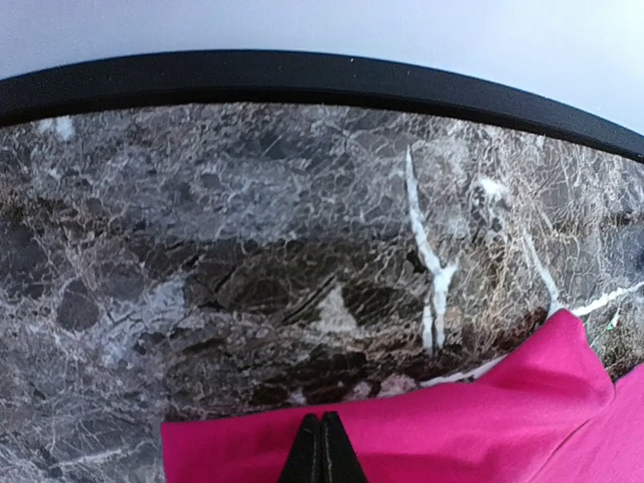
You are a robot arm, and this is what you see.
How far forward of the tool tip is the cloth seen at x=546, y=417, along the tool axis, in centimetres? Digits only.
0.7

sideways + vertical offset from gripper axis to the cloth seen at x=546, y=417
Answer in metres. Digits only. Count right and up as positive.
(+0.095, -0.023)

